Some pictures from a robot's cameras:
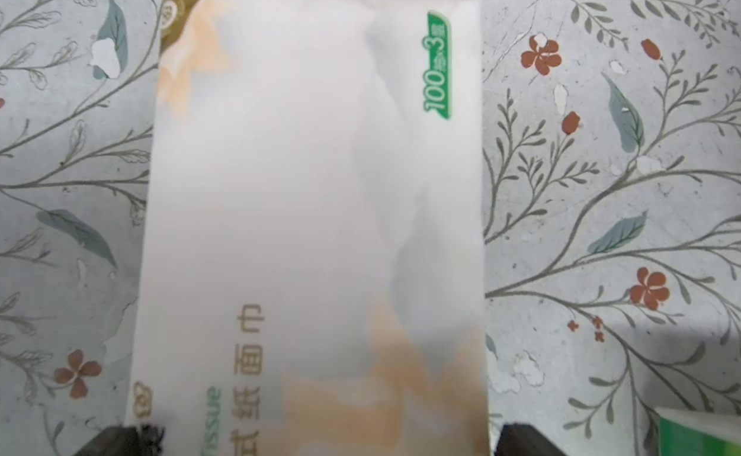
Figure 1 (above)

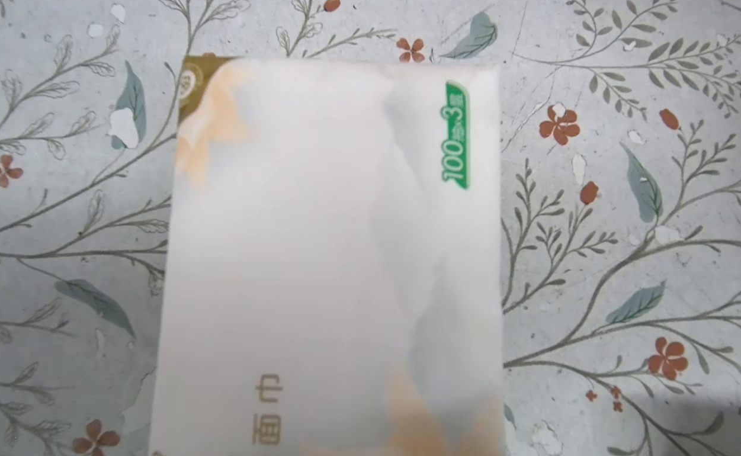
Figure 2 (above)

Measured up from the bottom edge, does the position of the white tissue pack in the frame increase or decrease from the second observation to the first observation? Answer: Increase.
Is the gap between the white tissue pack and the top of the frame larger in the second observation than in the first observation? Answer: Yes.
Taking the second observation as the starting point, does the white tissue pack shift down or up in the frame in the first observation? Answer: Up.
